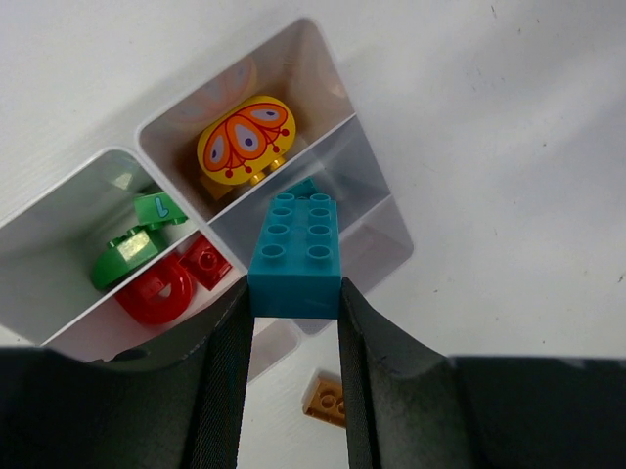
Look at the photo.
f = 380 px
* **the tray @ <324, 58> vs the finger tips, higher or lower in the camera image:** Higher.
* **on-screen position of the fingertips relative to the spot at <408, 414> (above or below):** Above.
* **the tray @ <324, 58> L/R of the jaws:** Right.
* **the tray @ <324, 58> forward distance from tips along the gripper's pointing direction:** 9.8 centimetres.
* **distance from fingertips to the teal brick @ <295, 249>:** 1.6 centimetres.
